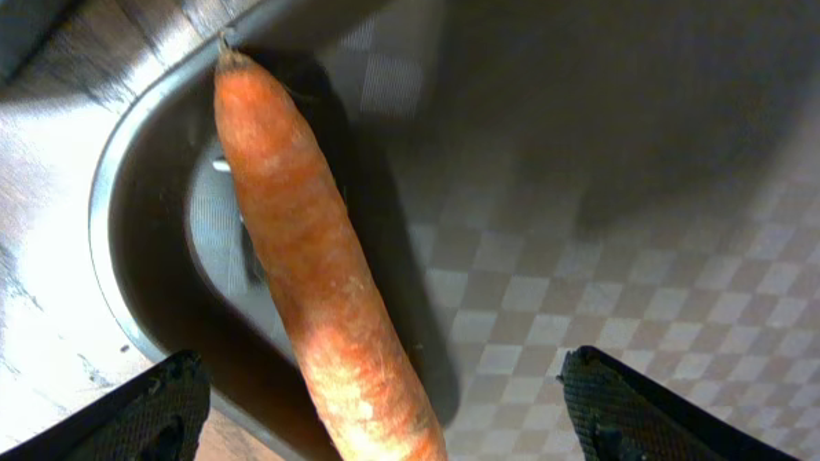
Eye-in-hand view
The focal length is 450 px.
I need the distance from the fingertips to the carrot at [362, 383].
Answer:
0.4cm
